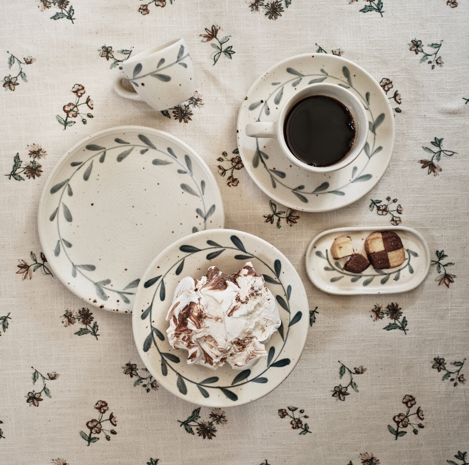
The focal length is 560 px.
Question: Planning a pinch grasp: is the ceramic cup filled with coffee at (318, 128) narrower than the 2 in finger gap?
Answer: no

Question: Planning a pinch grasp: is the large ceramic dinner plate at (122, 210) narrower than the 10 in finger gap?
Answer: yes

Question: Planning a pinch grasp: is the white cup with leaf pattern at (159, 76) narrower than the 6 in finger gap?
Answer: yes

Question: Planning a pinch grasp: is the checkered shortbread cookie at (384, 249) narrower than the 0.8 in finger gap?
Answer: no

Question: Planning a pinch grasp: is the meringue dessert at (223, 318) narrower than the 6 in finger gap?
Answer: yes

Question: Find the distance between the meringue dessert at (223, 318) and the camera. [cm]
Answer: about 52.8 cm

